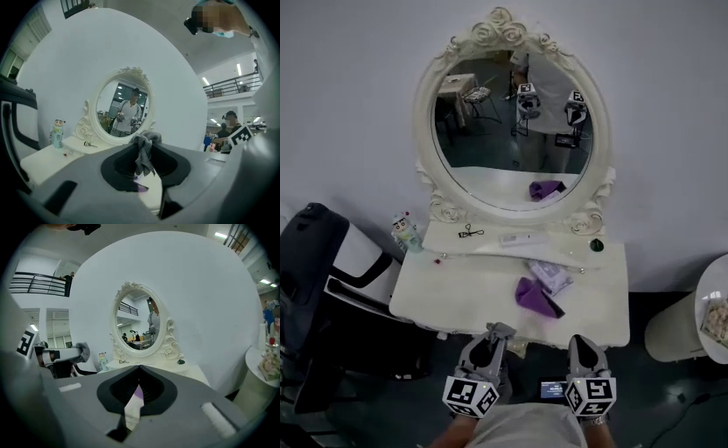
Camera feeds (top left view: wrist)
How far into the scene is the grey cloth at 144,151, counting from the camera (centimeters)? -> 9.6 cm.
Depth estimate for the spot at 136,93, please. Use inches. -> 23.8 in.
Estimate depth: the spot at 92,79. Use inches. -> 16.8 in.
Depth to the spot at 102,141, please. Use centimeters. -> 44.2 cm.
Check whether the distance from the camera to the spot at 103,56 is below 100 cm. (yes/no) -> Yes.
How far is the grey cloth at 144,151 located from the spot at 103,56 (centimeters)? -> 76.2 cm.
